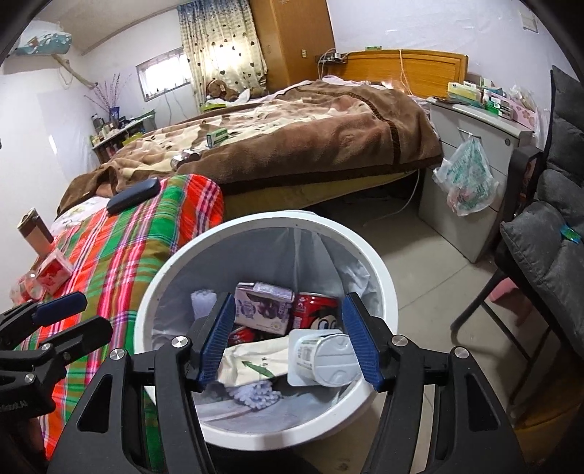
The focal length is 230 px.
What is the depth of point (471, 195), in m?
0.547
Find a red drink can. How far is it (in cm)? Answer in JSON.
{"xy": [313, 310], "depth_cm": 23.2}
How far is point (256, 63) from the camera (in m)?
1.959
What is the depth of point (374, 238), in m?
0.902
